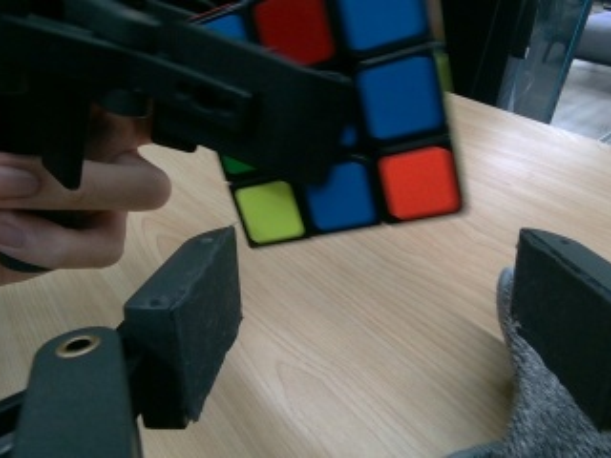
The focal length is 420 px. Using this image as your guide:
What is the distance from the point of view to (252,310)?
256 millimetres

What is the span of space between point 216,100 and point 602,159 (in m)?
0.488

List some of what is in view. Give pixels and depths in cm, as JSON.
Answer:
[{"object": "cube", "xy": [359, 115], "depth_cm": 7.2}]

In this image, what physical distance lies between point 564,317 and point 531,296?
1.4cm

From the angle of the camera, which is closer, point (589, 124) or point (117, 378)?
point (117, 378)

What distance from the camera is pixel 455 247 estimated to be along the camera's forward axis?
0.991 ft

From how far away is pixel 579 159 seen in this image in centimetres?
41.7

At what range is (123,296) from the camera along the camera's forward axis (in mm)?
268

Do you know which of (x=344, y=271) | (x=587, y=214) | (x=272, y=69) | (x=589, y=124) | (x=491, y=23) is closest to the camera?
(x=272, y=69)

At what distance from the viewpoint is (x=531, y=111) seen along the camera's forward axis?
170.9cm

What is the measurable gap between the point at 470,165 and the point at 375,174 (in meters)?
0.370

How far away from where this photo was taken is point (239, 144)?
0.239 ft

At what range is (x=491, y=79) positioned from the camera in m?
1.323

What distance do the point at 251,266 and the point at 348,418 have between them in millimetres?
127

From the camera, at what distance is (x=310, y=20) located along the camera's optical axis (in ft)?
0.226

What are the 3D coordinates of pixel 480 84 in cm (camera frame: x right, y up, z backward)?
(58.4, 48.2, -133.4)

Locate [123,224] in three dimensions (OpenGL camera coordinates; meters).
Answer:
(-0.074, 0.002, -0.176)

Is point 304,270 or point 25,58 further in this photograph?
point 304,270
